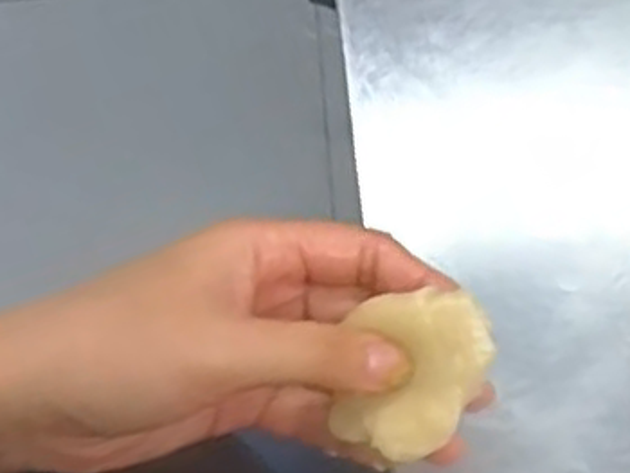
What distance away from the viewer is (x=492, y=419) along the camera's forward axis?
386 mm

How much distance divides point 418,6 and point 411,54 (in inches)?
0.87

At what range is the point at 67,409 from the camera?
0.310 m

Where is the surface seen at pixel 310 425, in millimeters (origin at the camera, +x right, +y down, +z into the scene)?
(-1, 58, 344)

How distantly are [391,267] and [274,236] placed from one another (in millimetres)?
36

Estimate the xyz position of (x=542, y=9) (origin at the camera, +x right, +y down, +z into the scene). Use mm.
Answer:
(92, -91, 449)

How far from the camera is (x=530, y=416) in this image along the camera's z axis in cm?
38.5

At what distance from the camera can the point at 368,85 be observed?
44.3 centimetres

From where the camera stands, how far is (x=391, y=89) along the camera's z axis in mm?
440

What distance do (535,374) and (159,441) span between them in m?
0.134

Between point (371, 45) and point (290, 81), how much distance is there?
953mm

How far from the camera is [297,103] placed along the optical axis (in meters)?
1.407

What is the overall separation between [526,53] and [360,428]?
0.185 m

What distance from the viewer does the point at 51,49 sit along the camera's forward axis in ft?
4.648

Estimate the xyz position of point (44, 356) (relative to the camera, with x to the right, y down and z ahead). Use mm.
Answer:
(-72, 32, 309)

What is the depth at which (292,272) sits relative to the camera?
13.44 inches

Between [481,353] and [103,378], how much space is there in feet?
0.344

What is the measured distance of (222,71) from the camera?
55.43 inches
